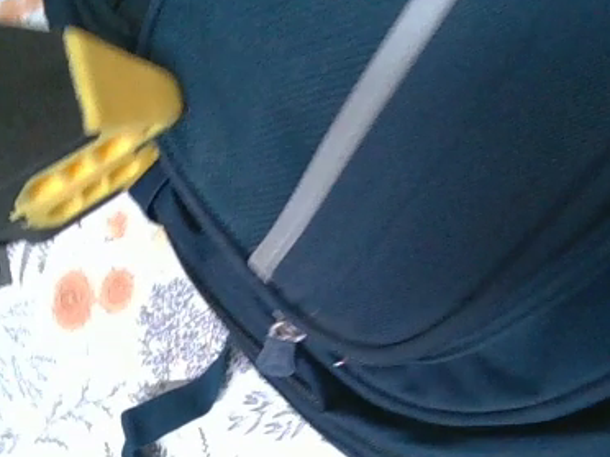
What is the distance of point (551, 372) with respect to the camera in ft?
0.469

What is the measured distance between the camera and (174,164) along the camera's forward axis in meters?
0.224

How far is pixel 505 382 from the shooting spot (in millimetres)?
150

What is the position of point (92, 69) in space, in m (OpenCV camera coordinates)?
(-0.064, -0.048, 0.198)

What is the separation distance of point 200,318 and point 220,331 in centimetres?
1.6

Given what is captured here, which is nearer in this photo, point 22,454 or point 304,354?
point 304,354

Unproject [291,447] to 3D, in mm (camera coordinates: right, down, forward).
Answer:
(-7, 103, 291)

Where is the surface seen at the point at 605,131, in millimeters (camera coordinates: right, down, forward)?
(59, -19, 127)

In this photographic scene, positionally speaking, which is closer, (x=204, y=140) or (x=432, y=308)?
(x=432, y=308)

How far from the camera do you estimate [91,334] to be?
38.1 cm

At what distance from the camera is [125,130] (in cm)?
20.3

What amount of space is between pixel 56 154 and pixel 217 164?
48 millimetres

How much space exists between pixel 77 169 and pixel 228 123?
0.051 meters

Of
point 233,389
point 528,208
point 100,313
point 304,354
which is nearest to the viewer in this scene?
point 528,208

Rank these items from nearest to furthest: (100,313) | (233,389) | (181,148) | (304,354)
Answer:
(304,354)
(181,148)
(233,389)
(100,313)

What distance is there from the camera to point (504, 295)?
145 mm

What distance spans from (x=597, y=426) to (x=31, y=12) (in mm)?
475

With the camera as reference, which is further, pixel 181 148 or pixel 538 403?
pixel 181 148

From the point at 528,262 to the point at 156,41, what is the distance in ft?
0.539

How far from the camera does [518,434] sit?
0.500 feet

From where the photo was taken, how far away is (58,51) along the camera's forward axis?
0.198m

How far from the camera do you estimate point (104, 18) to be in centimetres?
30.9

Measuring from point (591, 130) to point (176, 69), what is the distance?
0.484 feet
